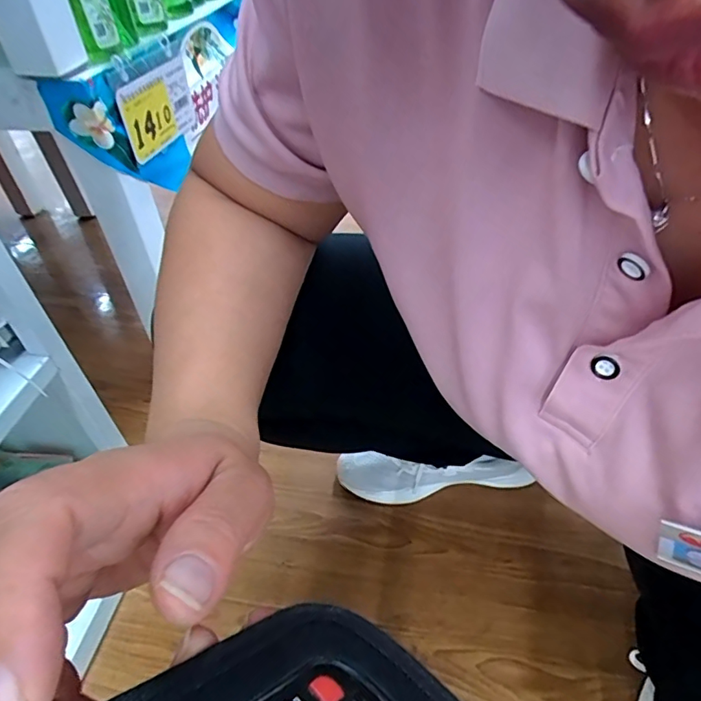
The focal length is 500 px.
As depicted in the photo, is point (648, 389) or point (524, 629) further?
point (524, 629)

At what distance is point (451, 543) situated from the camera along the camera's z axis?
0.600 meters

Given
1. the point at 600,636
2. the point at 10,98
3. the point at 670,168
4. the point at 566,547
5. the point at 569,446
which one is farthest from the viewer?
the point at 566,547

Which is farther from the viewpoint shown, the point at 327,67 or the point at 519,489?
the point at 519,489

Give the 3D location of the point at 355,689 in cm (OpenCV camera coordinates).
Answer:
(0.1, 9.7, 14.3)

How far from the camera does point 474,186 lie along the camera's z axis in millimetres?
206

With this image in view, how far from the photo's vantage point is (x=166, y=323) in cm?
27.4

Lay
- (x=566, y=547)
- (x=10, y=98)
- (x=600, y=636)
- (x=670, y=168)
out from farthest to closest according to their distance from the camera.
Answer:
1. (x=566, y=547)
2. (x=600, y=636)
3. (x=10, y=98)
4. (x=670, y=168)

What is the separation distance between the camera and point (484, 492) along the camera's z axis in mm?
645

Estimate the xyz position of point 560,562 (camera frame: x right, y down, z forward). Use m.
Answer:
(0.239, 0.242, 0.573)

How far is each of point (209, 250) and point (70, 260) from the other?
932 mm

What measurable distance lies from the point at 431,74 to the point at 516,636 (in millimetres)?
542

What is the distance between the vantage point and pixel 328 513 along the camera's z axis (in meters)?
0.631

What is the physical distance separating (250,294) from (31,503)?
0.610 ft

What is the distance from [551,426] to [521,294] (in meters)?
0.070

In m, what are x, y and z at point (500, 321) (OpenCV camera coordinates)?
(0.068, -0.013, 0.230)

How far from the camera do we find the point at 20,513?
0.359 ft

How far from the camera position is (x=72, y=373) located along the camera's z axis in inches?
18.25

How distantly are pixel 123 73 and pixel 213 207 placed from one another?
1.007 ft

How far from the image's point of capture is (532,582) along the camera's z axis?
0.560 m

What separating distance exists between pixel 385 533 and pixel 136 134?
1.756 ft

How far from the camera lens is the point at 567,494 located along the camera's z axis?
0.814 ft

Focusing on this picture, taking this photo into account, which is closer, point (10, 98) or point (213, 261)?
point (213, 261)
